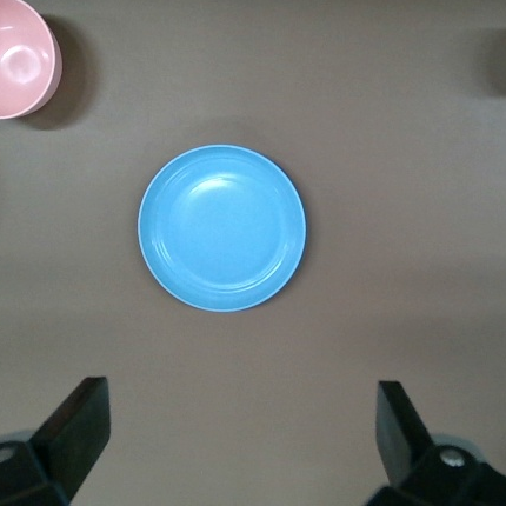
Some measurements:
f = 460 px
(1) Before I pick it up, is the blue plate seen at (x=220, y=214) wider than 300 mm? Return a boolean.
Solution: False
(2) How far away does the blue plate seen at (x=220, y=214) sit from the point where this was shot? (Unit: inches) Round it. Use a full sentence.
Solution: In this image, the depth of the blue plate seen at (x=220, y=214) is roughly 22 in.
